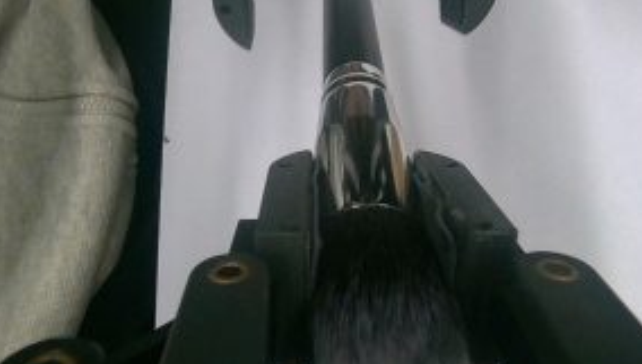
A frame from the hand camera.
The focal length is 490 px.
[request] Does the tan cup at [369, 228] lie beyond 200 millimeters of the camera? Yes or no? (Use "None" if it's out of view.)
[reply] None
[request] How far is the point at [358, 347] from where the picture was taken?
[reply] 69 millimeters.
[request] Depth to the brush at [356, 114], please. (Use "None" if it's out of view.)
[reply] 101 millimeters.
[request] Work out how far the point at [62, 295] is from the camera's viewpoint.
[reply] 241 millimeters.
